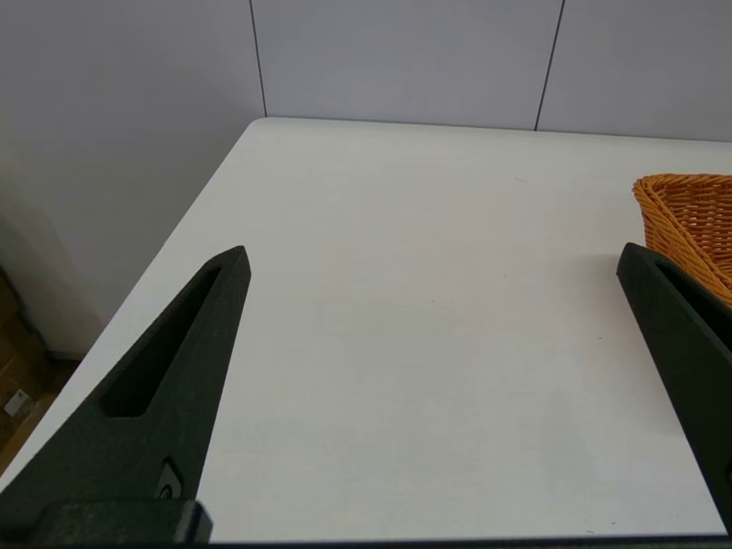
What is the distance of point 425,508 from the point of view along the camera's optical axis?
0.286 meters

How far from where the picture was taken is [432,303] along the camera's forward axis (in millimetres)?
421

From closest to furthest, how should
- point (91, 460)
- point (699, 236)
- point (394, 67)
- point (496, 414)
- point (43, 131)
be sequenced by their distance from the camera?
point (91, 460) < point (496, 414) < point (699, 236) < point (394, 67) < point (43, 131)

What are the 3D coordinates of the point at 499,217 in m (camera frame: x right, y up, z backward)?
(0.145, 0.061, -0.525)

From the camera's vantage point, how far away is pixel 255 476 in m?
0.303

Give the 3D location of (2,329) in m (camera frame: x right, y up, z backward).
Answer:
(-0.727, -0.112, -1.040)

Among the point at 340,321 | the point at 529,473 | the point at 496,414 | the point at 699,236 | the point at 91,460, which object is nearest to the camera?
the point at 91,460

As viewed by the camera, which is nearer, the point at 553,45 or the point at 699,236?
the point at 699,236

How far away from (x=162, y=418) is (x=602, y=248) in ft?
1.627

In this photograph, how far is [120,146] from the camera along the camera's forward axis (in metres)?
0.787

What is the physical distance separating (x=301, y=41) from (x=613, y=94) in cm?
43.3

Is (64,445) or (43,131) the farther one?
(43,131)

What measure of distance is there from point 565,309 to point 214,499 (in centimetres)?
30.7

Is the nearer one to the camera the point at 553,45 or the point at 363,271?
the point at 363,271

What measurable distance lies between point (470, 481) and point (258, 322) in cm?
20.3

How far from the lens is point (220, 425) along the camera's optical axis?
328 mm

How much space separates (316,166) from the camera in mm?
603

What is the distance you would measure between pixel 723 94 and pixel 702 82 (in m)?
0.040

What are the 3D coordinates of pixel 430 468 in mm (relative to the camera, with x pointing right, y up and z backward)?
(41, -122, -305)

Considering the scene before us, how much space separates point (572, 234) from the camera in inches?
19.85

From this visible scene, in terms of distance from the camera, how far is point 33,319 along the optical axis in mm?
1083

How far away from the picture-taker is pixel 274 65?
680 mm

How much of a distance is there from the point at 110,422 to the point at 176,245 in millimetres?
428
